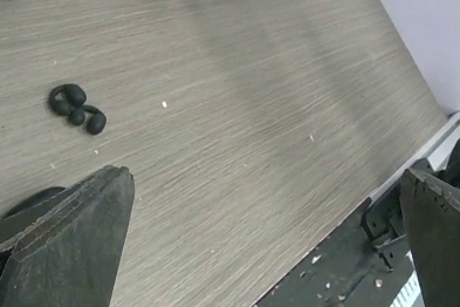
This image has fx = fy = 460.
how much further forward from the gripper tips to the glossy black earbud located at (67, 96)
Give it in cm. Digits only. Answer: 15.3
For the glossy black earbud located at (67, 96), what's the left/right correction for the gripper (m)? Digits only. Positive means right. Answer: -0.153
